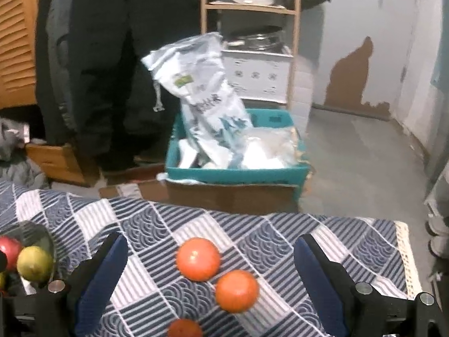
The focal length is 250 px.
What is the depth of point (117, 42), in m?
0.53
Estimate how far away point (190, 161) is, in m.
0.65
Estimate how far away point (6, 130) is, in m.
0.77
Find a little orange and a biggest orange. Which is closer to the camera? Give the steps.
Little orange: at (184, 333), depth ≈ 26.8 cm
Biggest orange: at (197, 255), depth ≈ 33.9 cm
Depths: 26.8 < 33.9
Answer: little orange
